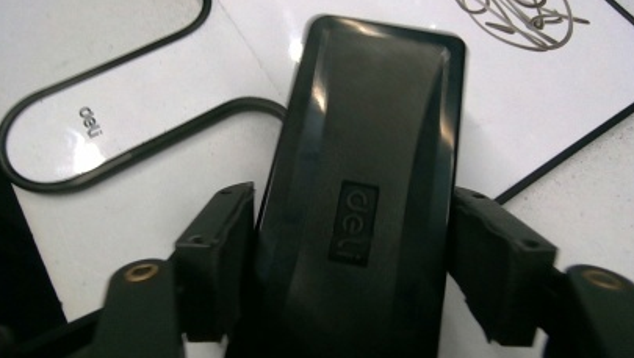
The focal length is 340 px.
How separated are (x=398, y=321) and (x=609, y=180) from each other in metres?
0.117

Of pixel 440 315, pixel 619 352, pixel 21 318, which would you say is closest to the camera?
pixel 619 352

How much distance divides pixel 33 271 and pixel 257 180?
0.076 m

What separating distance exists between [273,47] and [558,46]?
0.122 metres

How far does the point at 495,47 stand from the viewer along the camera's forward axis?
14.5 centimetres

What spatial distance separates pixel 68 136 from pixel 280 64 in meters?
0.081

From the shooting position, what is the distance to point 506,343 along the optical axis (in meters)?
0.065

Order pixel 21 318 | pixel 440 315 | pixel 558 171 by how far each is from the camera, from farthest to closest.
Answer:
pixel 558 171 → pixel 21 318 → pixel 440 315

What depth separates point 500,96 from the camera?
136mm

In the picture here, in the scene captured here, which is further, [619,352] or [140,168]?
[140,168]

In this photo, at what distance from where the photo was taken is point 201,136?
0.406 feet

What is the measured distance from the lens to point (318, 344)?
68 mm

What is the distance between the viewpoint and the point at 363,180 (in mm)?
79

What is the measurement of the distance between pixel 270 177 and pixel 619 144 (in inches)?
5.69

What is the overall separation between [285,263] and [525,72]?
0.430 feet

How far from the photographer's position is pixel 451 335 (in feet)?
0.349

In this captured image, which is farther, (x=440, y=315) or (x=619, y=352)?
(x=440, y=315)

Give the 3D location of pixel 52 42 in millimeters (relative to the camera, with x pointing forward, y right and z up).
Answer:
(134, -106, 55)

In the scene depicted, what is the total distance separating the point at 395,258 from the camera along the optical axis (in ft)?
0.241

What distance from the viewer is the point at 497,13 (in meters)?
0.152

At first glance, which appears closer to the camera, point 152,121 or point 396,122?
point 396,122

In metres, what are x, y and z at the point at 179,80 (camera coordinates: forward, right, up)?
(0.129, -0.053, 0.038)

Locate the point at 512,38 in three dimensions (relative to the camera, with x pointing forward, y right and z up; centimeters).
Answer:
(14.7, 8.4, 6.1)
